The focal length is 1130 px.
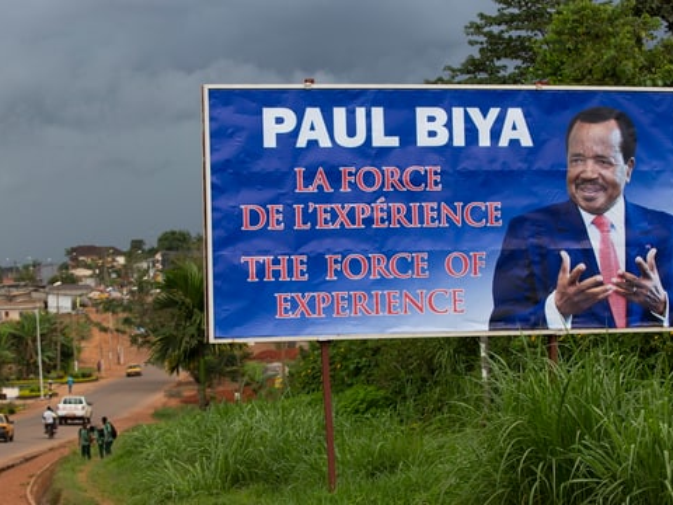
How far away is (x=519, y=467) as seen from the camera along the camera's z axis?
7.82m

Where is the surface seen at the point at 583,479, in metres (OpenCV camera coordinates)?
(1.64, 1.50, 7.52)

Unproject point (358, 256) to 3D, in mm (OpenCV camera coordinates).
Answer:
(223, 36, 11570)

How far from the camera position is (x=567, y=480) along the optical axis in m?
7.96

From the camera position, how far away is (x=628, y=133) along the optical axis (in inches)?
483

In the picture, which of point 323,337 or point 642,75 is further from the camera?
point 642,75

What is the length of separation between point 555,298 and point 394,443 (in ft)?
7.55

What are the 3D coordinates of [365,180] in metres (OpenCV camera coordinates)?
(0.30, -0.74, 11.61)

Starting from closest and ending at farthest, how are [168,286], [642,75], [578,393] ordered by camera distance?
[578,393] < [642,75] < [168,286]

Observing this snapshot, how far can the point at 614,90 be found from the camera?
12242 millimetres

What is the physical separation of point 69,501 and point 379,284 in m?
10.7

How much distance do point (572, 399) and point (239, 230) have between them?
4.47 meters

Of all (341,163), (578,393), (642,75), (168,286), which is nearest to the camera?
(578,393)

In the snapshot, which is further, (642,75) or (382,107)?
(642,75)

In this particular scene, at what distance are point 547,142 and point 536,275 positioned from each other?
143 cm

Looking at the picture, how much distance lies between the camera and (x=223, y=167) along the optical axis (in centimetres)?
1141

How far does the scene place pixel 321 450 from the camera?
13124 millimetres

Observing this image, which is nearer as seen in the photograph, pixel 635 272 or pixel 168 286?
pixel 635 272

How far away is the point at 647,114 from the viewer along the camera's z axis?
40.6 feet

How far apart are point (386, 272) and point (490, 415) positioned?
3.31 m

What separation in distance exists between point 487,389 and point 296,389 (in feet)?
44.8

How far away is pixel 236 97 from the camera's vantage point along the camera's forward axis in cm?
1146

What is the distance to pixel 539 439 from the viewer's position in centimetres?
804
